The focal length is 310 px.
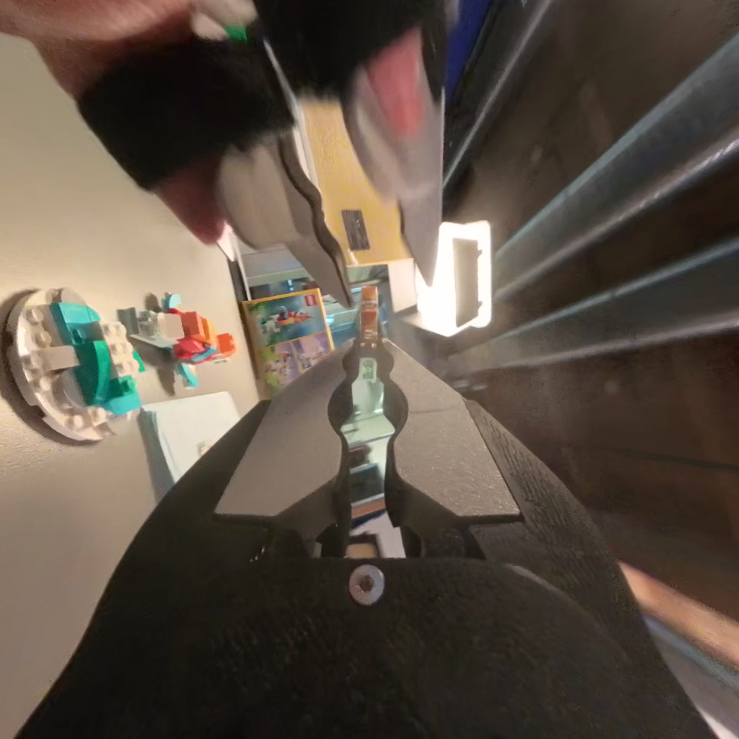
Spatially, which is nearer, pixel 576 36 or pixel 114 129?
pixel 114 129

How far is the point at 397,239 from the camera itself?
58.0cm

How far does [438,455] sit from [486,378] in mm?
4446

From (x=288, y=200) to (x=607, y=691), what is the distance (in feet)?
0.467

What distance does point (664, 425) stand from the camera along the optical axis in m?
2.233

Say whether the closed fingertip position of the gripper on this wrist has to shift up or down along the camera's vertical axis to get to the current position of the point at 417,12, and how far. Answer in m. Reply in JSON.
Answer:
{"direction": "up", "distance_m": 0.060}

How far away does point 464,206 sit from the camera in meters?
3.786

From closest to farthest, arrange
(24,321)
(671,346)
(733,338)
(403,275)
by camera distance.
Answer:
1. (24,321)
2. (403,275)
3. (733,338)
4. (671,346)

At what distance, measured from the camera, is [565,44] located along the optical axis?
2.237m

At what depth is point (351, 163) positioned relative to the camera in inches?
21.11

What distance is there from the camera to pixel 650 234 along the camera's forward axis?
2006 mm

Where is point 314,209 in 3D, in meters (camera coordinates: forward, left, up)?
(0.123, 0.022, 0.064)

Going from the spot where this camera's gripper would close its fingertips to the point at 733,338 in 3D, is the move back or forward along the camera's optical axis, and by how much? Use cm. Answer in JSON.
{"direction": "forward", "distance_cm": 160.9}

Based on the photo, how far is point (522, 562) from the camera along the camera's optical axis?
56mm

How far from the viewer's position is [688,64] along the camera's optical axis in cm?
166.5

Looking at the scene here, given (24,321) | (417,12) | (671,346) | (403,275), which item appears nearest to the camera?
(417,12)

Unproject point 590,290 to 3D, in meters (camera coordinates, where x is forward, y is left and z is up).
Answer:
(2.483, -1.771, 0.630)

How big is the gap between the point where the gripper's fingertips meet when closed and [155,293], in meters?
0.172

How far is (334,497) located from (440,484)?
0.079 feet

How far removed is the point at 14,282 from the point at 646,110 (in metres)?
2.952

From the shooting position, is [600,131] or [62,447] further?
[600,131]

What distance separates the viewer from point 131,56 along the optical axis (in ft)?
0.244

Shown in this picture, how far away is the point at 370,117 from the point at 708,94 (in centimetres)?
218.5

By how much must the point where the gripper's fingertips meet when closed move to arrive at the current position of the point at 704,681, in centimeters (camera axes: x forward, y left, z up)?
(167.2, -197.3, -185.0)

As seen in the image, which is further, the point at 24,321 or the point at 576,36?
the point at 576,36

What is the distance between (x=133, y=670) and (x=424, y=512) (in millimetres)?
52

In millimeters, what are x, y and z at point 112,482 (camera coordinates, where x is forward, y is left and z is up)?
(135, 112, -49)
